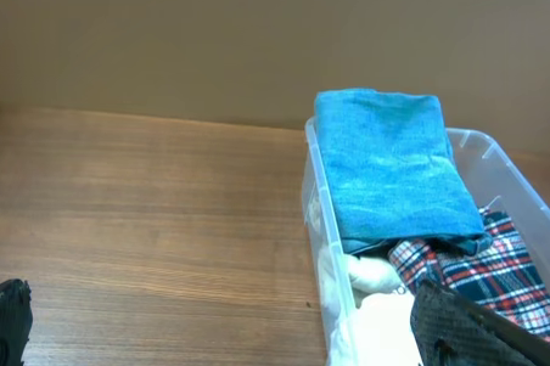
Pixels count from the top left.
How far laterally do the gripper fingers have to travel to be aligned with the cloth at (400, 196)? 20.6 cm right.
Along the approach axis only, how far from the fingertips to the cloth at (400, 196)? 32.5 cm.
